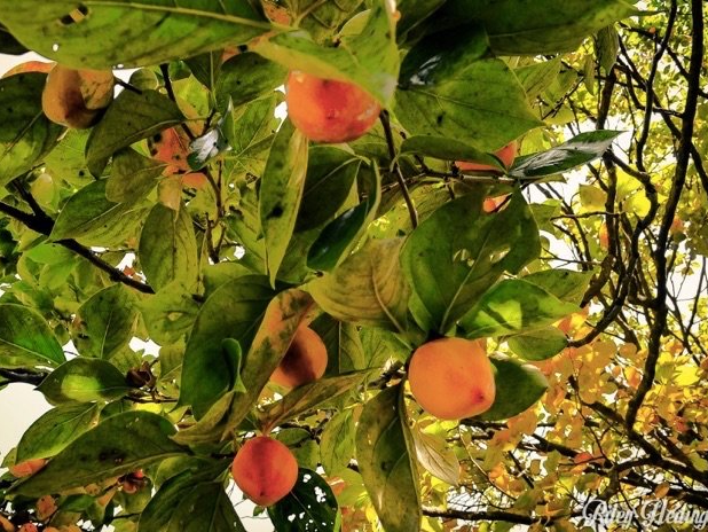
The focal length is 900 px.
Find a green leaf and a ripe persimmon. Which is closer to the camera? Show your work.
Green leaf: pixel (105, 454), depth ≈ 71.4 cm
Ripe persimmon: pixel (329, 108), depth ≈ 53.4 cm
Compare the depths: 53.4 < 71.4
Closer: ripe persimmon
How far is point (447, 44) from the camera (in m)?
0.58
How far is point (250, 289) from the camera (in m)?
0.68
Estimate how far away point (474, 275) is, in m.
0.66
